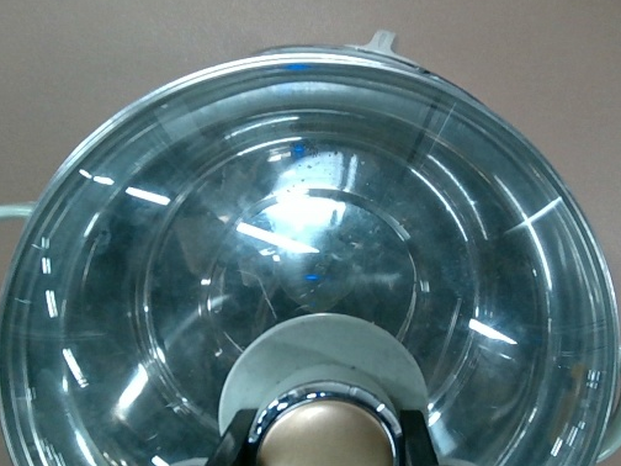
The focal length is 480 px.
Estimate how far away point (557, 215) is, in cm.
18.6
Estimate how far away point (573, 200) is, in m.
0.18
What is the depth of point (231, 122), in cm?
18.0
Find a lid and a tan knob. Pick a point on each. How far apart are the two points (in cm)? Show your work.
Lid: pixel (282, 185), depth: about 20.5 cm
Tan knob: pixel (325, 453), depth: about 13.1 cm
Offset in the image plane: about 8.8 cm
Depth offset = 20.5 - 13.1 = 7.4 cm
Straight-line distance = sqrt(offset in the image plane^2 + depth offset^2) = sqrt(8.8^2 + 7.4^2) = 11.5 cm
